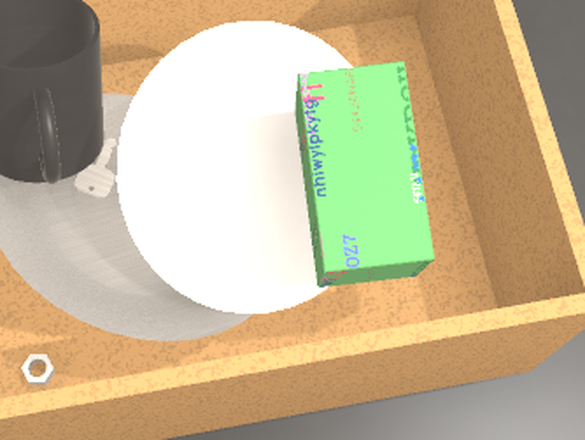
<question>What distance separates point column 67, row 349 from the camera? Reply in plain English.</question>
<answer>Around 73.7 cm.</answer>
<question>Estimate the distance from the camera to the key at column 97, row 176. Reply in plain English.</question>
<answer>73.1 cm, roughly.</answer>
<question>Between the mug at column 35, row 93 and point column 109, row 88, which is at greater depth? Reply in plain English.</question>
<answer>The more distant is point column 109, row 88.</answer>
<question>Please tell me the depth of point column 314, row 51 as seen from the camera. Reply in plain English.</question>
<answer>I'd estimate 69.7 cm.</answer>
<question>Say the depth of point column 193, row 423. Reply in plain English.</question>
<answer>Estimated at 68.6 cm.</answer>
